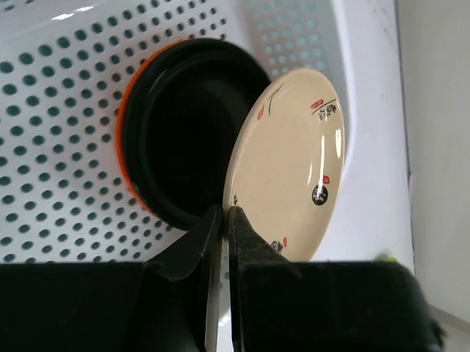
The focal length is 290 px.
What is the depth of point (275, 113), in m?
0.166
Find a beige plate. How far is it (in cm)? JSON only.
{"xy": [294, 161], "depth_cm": 20.2}
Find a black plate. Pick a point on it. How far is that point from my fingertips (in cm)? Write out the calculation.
Where the fingertips would meet: pixel (225, 211), depth: about 14.9 cm
Black plate: pixel (192, 139), depth: about 22.6 cm
Forward = object depth - fingertip depth = 22.6 - 14.9 = 7.7 cm
Right of the fingertips: about -3.0 cm
Down from the fingertips: about -4.8 cm
Distance = sqrt(forward^2 + right^2 + down^2) = sqrt(7.7^2 + (-3.0)^2 + (-4.8)^2) = 9.6 cm
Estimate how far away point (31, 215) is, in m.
0.191
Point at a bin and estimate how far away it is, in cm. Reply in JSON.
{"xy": [59, 111], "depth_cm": 18.7}
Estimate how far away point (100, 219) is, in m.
0.221
